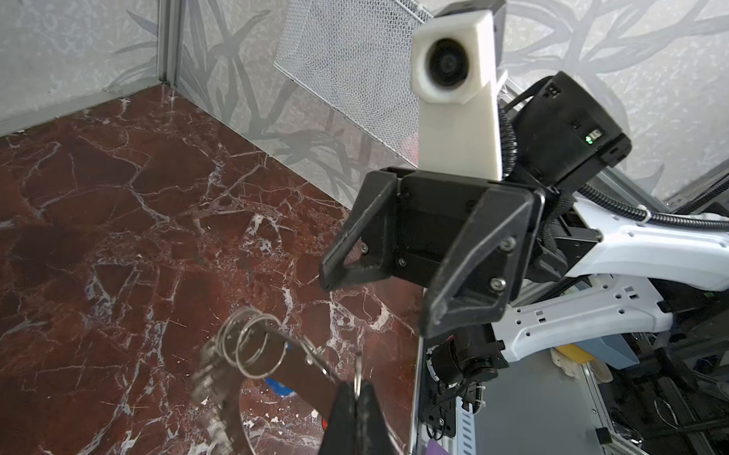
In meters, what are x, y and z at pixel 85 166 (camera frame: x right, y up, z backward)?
(-0.419, 0.086, -0.415)

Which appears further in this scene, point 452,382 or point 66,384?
point 452,382

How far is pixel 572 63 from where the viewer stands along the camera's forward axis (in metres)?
0.495

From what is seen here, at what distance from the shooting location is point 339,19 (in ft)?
1.684

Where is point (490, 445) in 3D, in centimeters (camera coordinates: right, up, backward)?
(22.0, -35.8, -49.3)

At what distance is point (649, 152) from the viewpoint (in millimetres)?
542

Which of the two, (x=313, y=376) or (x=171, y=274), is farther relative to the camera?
(x=171, y=274)

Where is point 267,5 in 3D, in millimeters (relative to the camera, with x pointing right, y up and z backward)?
(-186, 395, -544)

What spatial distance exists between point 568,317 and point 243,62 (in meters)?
0.733

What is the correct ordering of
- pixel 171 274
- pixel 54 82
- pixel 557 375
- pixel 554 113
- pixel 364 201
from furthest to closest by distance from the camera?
pixel 557 375 > pixel 54 82 > pixel 171 274 > pixel 554 113 > pixel 364 201

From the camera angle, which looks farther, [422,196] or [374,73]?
[374,73]

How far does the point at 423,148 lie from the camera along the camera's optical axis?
0.175m

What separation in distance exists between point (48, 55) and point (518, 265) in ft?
2.252

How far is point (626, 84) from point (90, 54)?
3.015ft

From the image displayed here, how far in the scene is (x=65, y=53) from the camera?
0.448m

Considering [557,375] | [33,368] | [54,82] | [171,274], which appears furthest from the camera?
[557,375]

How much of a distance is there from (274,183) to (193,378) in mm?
373

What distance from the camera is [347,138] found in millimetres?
658

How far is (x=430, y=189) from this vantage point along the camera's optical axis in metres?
0.169

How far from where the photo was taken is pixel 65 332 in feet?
0.975

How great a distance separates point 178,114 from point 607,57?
78.8cm

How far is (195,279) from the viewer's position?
1.319ft

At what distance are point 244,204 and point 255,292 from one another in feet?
0.568
